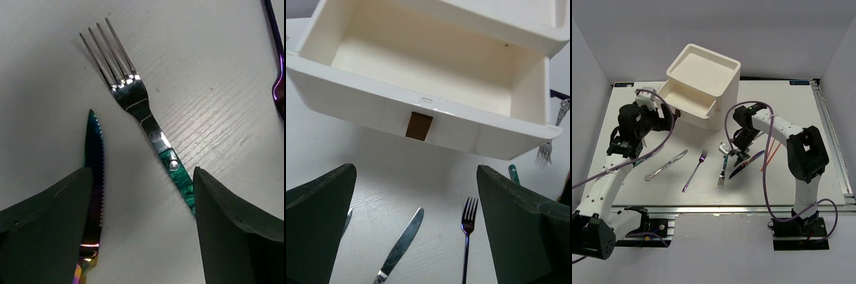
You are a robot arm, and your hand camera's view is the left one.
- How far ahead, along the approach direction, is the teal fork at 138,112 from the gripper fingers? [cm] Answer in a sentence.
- To be level with the teal fork at 138,112, the gripper must still advance 7.1 cm.
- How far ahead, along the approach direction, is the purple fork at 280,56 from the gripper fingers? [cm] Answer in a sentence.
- To be level with the purple fork at 280,56, the gripper must still advance 11.1 cm.
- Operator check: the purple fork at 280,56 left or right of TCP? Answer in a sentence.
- To grasp the purple fork at 280,56, the jaws have to slide right.
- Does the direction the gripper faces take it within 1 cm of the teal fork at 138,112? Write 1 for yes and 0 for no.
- 0
